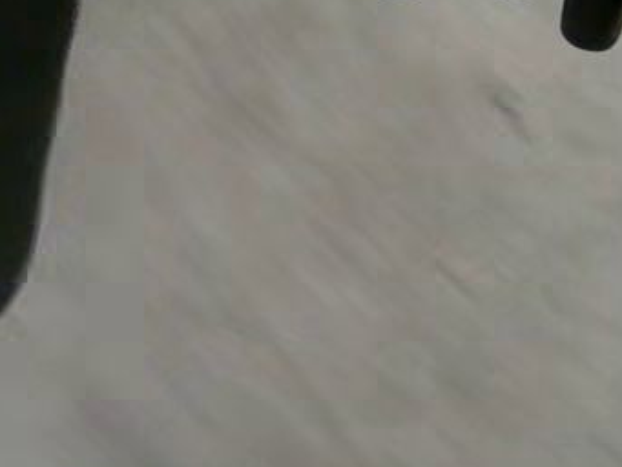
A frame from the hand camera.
Camera distance of the point at (537, 389) (inches)? Return JSON.
Answer:
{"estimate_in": 21.9}
Find the depth of the point at (351, 389). In inches, please. Return JSON.
Answer:
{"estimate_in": 22.1}
Report the depth value at the point at (582, 449). In inches, please. Return JSON.
Answer:
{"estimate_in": 21.6}
